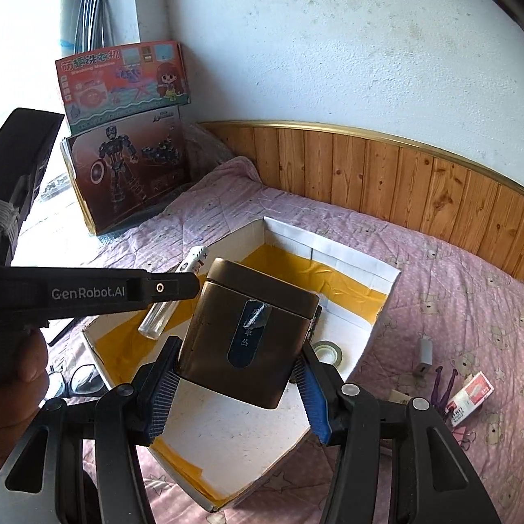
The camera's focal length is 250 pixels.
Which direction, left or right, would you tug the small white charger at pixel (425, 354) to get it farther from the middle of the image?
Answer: right
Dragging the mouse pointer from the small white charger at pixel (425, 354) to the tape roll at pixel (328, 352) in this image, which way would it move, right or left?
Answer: left
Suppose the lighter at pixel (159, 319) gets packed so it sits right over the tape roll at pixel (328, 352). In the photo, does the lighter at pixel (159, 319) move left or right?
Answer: right
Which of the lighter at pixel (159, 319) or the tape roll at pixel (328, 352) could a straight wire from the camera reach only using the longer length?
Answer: the tape roll
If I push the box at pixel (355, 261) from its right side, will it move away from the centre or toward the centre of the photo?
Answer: toward the centre
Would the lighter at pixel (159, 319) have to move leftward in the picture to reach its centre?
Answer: no
